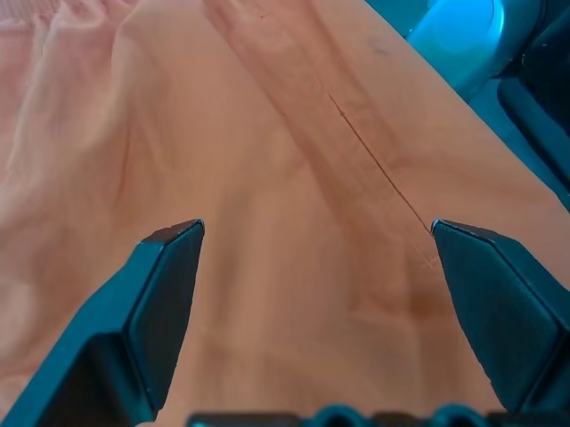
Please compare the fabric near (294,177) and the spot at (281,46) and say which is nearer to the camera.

fabric near (294,177)

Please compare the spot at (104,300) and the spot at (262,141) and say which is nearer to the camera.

spot at (104,300)

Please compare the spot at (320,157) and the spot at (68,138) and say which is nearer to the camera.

spot at (320,157)

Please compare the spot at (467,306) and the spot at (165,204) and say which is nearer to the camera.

spot at (467,306)

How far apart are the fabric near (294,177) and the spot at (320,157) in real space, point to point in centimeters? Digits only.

1.4

